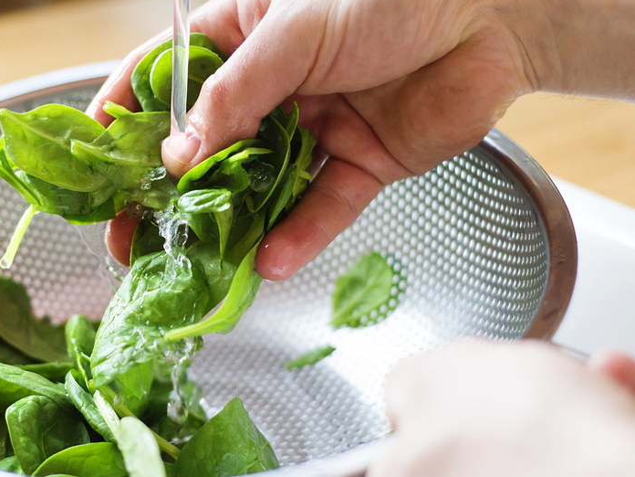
### Tell me how far into the scene the spinach leaf at pixel column 146, row 324 sits, measured from the camera. In centimetres, please. A rough figure will do.
48 cm

